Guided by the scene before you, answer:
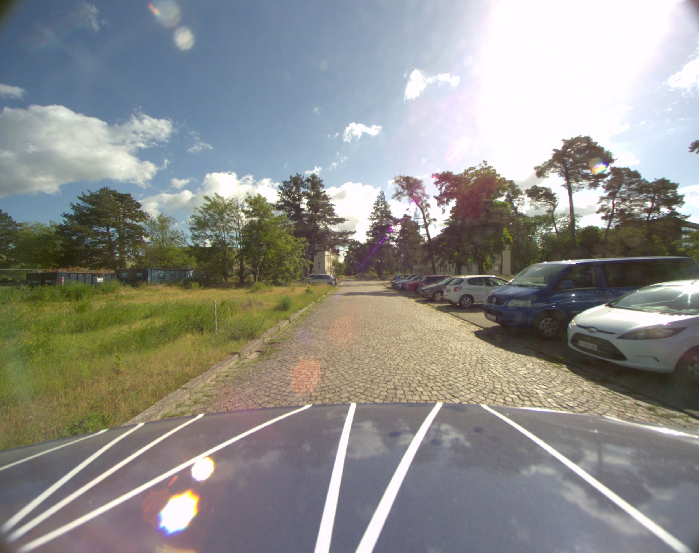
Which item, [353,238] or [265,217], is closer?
[265,217]

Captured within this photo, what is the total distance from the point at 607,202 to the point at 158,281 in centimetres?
7476

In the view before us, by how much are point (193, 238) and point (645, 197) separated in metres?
70.0

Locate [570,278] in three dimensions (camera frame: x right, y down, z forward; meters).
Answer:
(5.28, 0.04, 5.96)

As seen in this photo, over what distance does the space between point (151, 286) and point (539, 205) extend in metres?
64.2

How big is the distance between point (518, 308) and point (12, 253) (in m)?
96.4

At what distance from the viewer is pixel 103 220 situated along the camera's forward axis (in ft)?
156

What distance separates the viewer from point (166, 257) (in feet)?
178

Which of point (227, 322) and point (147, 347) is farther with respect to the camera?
point (227, 322)

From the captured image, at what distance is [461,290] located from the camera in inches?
449

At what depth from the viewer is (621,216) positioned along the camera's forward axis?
4724cm

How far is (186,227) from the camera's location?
27.4 m

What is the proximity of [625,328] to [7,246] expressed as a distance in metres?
90.8

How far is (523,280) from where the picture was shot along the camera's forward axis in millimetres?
7465

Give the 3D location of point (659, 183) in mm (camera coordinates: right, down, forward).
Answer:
(53919, -16108, 43111)

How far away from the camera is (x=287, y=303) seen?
32.3 ft

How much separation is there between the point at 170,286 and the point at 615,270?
26.0 meters

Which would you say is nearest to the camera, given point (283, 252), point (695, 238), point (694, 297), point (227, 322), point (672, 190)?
point (694, 297)

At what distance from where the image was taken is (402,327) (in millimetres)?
8054

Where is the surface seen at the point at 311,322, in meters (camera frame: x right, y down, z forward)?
(-1.34, 1.64, 9.03)

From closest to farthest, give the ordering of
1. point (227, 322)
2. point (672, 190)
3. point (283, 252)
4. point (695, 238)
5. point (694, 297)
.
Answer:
1. point (694, 297)
2. point (227, 322)
3. point (283, 252)
4. point (672, 190)
5. point (695, 238)

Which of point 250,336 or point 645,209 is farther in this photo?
point 645,209

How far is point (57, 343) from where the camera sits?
222 inches
